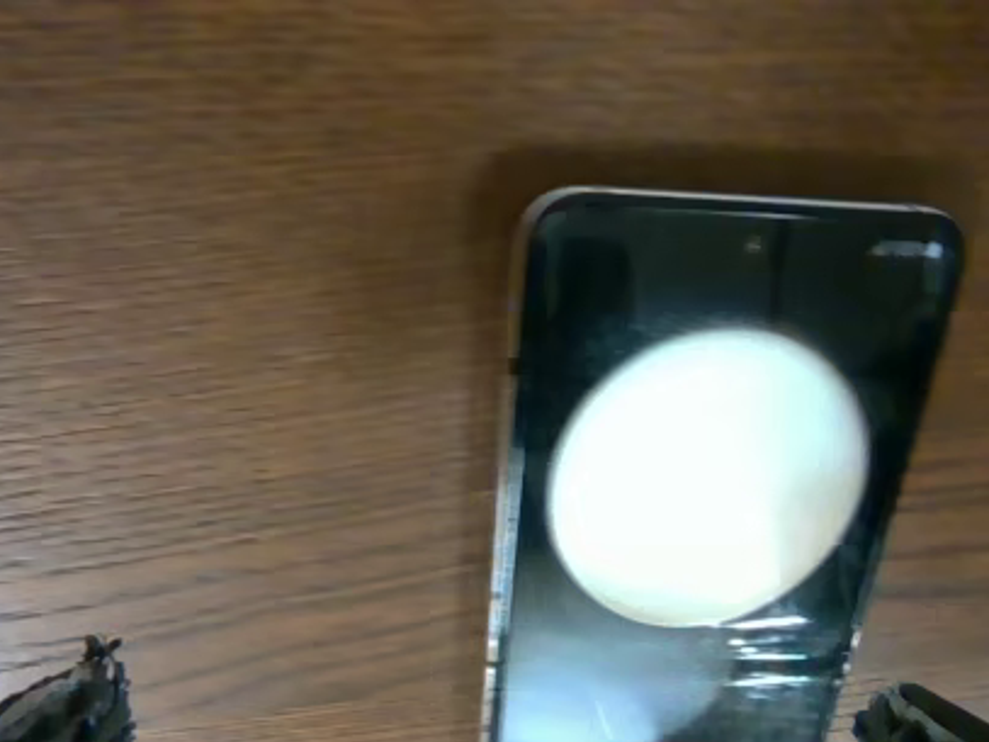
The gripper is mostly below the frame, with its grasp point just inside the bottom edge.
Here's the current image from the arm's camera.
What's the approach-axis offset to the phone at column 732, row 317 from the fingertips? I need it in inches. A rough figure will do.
approx. 2 inches
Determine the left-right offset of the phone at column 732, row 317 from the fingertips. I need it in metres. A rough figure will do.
0.04 metres right
